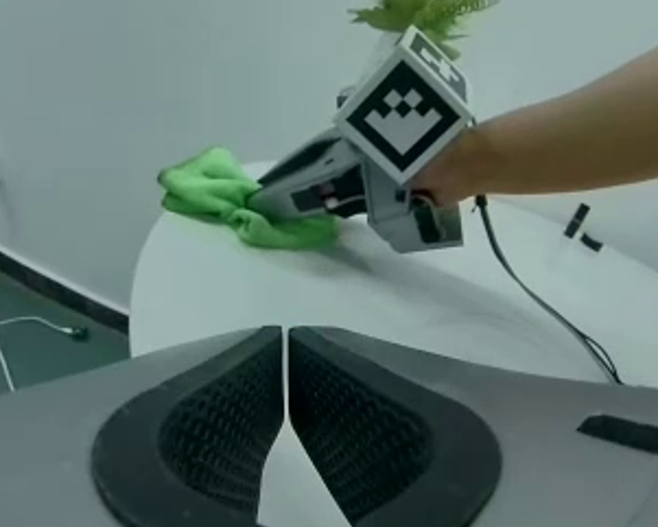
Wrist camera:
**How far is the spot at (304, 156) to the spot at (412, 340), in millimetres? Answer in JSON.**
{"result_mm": 183}

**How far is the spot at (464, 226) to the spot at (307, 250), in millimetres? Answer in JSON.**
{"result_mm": 286}

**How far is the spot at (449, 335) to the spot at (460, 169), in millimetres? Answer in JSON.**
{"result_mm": 130}

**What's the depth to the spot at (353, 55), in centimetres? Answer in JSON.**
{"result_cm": 50.1}

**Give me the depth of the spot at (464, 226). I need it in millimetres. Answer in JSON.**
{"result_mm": 476}

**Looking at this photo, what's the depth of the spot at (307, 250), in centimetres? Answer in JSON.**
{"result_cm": 29.2}

